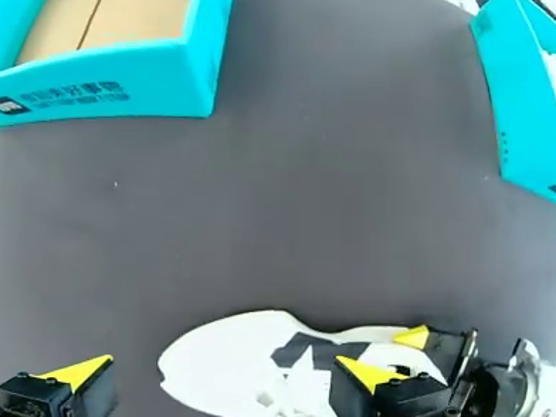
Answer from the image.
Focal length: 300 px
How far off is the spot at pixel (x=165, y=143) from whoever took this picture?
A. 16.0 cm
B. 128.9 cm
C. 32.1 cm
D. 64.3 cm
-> C
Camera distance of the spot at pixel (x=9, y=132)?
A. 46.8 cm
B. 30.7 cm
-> B
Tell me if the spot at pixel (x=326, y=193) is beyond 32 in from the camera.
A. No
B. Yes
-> A
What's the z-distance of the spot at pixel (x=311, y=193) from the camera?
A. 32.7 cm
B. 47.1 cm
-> A
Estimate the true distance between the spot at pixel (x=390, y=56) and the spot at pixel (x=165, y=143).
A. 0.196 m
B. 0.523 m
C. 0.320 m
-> C
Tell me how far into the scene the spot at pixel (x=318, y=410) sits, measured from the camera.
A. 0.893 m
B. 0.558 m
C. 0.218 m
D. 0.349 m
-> C
